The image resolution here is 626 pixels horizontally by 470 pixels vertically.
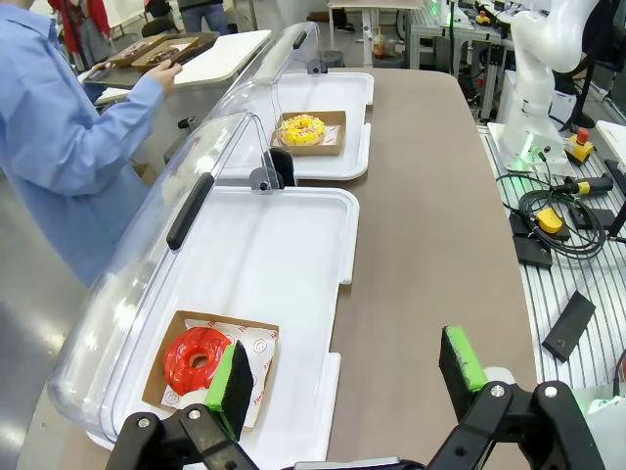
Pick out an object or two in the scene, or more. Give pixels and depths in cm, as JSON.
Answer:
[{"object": "yellow donut", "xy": [304, 130], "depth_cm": 70.3}, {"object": "brown table", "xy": [430, 216], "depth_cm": 57.6}, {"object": "red donut", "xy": [197, 357], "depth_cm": 38.9}]

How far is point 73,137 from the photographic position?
1.580ft

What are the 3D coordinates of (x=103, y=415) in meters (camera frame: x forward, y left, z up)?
(0.241, 0.172, -0.147)

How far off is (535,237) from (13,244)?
275.5cm

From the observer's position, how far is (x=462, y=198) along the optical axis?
23.94 inches

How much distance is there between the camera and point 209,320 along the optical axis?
434 mm

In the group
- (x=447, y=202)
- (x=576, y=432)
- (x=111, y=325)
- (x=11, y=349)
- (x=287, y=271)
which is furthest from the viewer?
(x=11, y=349)

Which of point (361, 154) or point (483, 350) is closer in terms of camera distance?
point (483, 350)

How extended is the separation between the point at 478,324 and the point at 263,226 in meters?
0.35

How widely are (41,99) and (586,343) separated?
3.645 feet

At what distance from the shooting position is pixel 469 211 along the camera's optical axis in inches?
22.90

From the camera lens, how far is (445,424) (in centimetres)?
34.8

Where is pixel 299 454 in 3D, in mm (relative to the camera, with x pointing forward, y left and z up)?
(326, 7, -222)

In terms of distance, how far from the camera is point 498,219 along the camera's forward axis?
0.56 m

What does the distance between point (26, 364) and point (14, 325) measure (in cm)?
29.4

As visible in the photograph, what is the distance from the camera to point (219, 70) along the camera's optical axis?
3.353 feet

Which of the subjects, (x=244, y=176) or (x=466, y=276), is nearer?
(x=466, y=276)

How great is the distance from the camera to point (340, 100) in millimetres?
867
